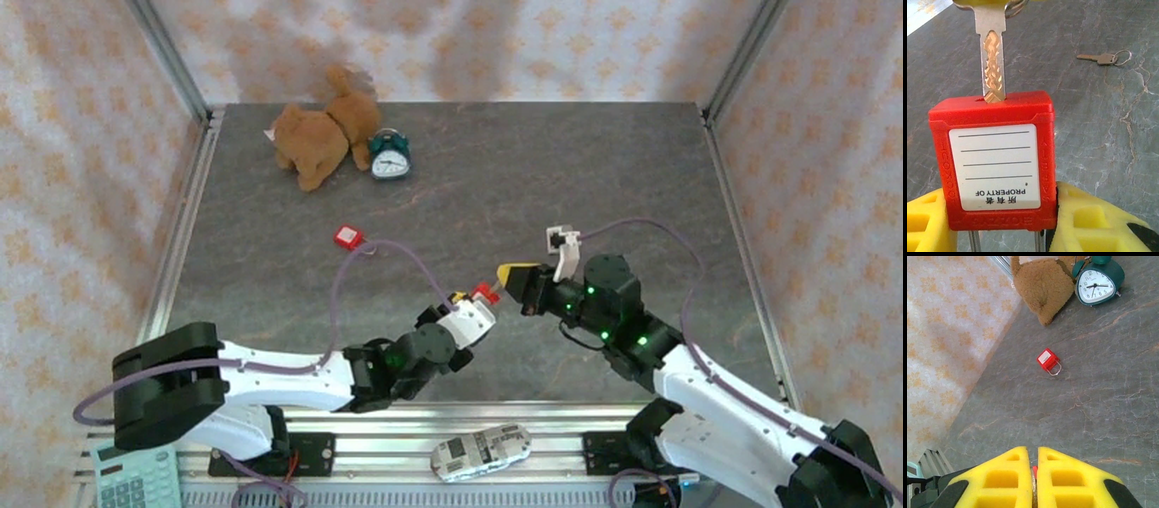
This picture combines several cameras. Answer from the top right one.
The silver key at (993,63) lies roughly 55 mm from the fingertips.
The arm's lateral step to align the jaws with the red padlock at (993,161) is 4 mm left.
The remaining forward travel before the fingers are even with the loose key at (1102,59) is 232 mm.
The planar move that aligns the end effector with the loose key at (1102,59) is 129 mm right and 9 mm up.
